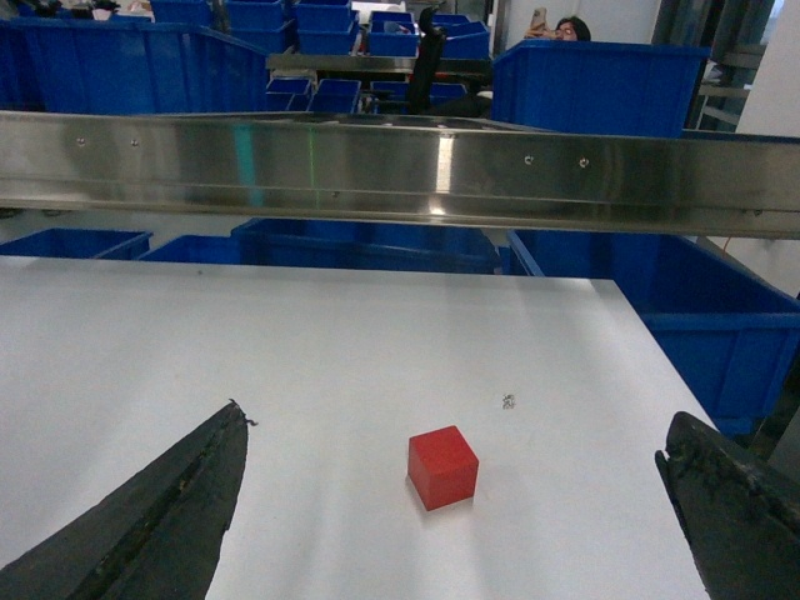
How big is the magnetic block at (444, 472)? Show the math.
True size ≈ 4.8 cm
Endpoints: (431, 431), (455, 502)
Apparent size = √((455 - 431)² + (502 - 431)²) = 75 px
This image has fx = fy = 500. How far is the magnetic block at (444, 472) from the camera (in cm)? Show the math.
Depth = focal length · true size / apparent size = 500 · 4.8 / 75 = 32.0 cm
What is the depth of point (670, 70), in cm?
92.3
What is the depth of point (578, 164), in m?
0.517
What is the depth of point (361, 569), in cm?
28.8
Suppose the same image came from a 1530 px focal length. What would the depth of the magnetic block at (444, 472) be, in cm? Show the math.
Depth = focal length · true size / apparent size = 1530 · 4.8 / 75 = 97.9 cm
